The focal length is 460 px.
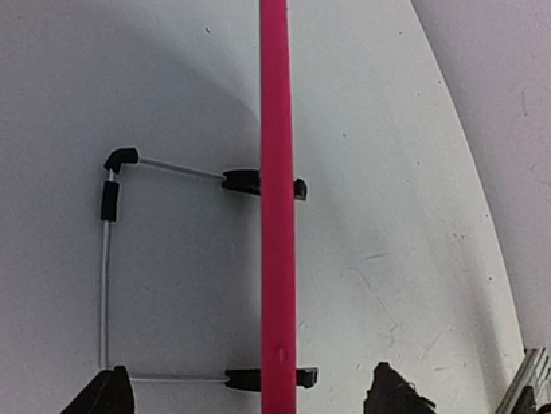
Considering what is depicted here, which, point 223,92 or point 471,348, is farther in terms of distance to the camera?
point 471,348

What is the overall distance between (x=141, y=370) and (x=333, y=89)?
351 mm

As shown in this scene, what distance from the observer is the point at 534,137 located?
0.664 meters

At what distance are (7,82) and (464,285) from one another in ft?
1.951

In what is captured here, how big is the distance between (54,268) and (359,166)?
33.5 centimetres

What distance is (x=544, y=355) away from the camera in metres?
0.735

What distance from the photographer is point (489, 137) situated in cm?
71.7

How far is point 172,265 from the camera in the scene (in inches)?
12.59

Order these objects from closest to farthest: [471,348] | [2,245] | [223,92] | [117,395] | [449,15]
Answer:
[117,395] → [2,245] → [223,92] → [471,348] → [449,15]

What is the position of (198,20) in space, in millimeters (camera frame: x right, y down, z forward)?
(-69, -166, 381)

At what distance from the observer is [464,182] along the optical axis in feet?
2.191

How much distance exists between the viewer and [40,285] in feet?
0.835

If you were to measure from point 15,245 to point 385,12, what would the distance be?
1.925 ft

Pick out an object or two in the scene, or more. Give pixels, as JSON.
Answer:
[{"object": "thin wire stand", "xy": [109, 202]}]

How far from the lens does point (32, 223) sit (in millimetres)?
258

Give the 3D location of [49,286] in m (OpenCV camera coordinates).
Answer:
(-0.139, 0.052, 0.258)

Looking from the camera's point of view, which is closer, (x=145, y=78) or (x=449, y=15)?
(x=145, y=78)

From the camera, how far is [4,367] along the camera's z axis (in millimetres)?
228
